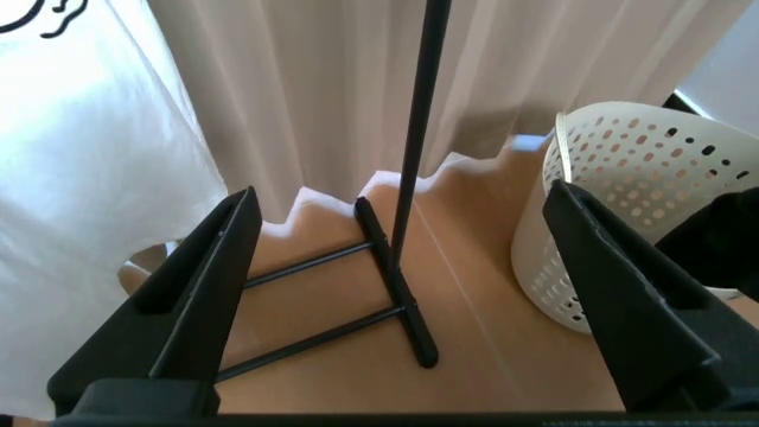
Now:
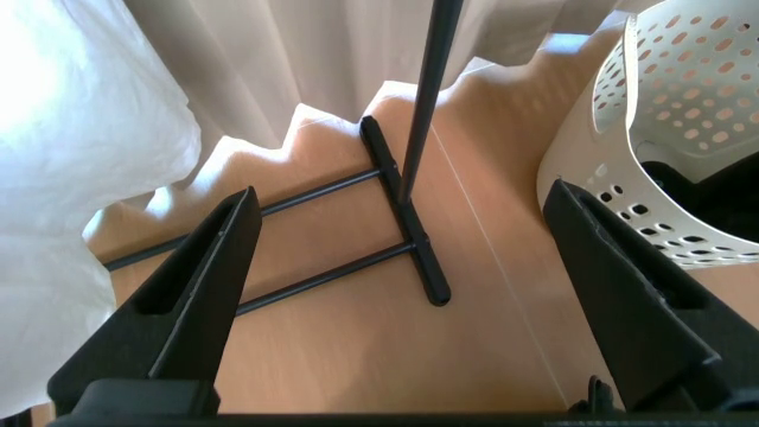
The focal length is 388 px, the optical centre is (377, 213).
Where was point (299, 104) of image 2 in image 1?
[302, 188]
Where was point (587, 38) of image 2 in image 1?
[543, 139]
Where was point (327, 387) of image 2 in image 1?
out of view
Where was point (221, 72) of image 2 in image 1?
[243, 153]
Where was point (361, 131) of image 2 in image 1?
[355, 210]
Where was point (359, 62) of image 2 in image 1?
[356, 150]
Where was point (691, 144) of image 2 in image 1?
[639, 220]
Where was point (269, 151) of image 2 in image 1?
[274, 225]
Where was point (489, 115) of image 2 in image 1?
[466, 198]
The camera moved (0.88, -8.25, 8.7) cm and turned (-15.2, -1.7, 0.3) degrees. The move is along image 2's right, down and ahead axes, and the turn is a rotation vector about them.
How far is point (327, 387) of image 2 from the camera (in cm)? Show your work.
In image 1: out of view, so can't triangulate
Depth by eye: about 69.6 cm
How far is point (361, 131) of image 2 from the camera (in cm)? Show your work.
In image 1: (355, 210)
Lens distortion: small
Corrected for the turn = (355, 210) rotated by (15.2, 1.7, -0.3) degrees = (366, 105)
Disparity in y = 105 - 131 = -26 px
Pixels from centre = 105 - 213 = -108 px
Depth = (focal length * move down - pixels from centre * move ahead) / disparity = (388 * (-8.25) - (-108) * 8.7) / (-26) = (-3201 - (-939.6)) / (-26) = -2261.4 / (-26) = 87.0 cm
